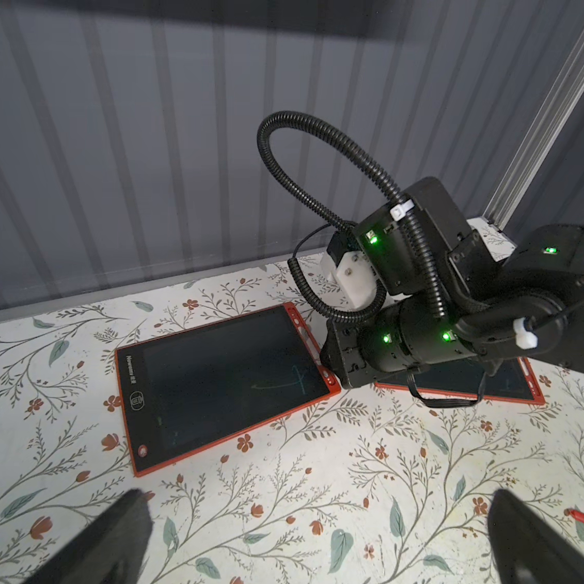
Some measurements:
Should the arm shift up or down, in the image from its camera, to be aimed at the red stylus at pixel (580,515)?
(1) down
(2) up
1
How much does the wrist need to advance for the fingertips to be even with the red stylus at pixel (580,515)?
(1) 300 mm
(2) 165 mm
2
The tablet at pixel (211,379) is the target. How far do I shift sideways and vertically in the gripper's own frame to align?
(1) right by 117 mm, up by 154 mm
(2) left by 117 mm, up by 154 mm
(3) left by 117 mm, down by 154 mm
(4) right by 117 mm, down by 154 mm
3
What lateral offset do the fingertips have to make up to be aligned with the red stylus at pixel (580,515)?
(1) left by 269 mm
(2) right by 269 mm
2
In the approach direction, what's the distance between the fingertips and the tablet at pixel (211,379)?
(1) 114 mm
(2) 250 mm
2
